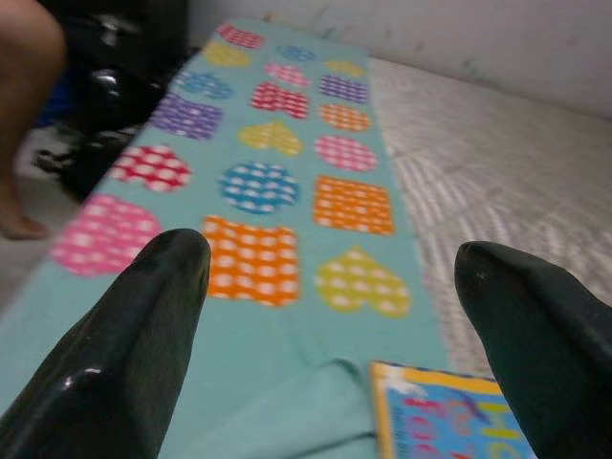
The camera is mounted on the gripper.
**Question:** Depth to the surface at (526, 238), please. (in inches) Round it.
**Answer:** Roughly 28 inches.

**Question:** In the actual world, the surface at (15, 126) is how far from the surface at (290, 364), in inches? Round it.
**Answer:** Roughly 30 inches.

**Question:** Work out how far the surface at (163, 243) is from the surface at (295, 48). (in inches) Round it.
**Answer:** Roughly 48 inches.

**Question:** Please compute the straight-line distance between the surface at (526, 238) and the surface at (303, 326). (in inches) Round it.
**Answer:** Roughly 19 inches.

